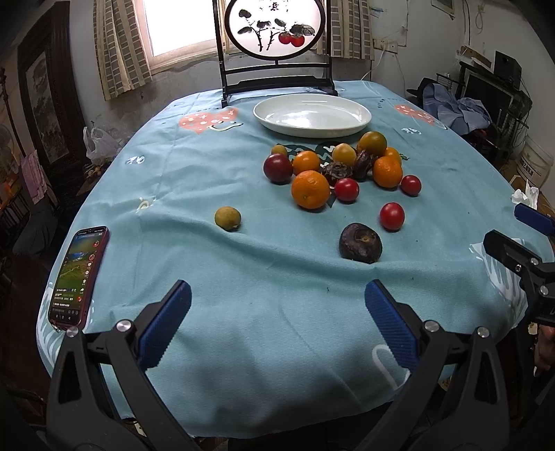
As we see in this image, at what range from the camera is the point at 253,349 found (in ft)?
0.44

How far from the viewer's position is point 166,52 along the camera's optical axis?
34.09 inches

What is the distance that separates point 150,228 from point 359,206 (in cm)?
26.5

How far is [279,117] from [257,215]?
0.990ft

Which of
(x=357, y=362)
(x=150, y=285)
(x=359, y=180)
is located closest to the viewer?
(x=357, y=362)

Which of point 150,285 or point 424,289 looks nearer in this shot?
point 424,289

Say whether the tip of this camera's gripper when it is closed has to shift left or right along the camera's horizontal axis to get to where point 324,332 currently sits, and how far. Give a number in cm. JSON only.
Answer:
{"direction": "right", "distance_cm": 3.6}

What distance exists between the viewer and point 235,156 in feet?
1.14

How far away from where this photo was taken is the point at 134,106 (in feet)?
3.38

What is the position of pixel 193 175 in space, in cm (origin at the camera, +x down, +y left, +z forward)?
(-7.0, 13.4, 31.6)

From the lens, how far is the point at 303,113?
0.46 m

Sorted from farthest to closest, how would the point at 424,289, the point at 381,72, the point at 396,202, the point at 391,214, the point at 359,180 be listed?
1. the point at 381,72
2. the point at 359,180
3. the point at 396,202
4. the point at 391,214
5. the point at 424,289

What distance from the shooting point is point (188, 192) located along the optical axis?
28.9cm

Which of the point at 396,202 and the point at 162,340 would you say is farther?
the point at 396,202

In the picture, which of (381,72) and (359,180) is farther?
(381,72)

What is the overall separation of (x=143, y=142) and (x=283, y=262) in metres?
0.46

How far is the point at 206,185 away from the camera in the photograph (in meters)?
0.30

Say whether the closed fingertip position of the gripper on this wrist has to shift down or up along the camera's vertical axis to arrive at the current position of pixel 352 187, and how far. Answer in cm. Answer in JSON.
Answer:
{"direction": "up", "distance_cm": 7.3}

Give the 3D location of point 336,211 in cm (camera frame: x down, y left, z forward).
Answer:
(-1.0, -7.0, 24.7)

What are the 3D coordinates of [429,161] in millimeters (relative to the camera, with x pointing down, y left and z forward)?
(-110, -288, 317)

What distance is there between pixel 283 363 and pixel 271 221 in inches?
6.07

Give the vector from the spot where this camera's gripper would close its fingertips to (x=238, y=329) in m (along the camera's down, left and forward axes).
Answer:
(0.050, 0.030, 0.018)

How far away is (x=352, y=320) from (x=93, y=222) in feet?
1.25

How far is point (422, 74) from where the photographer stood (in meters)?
1.02

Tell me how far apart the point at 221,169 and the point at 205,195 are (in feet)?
0.20

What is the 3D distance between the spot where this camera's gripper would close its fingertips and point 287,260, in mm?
64

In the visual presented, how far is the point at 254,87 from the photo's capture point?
0.59 meters
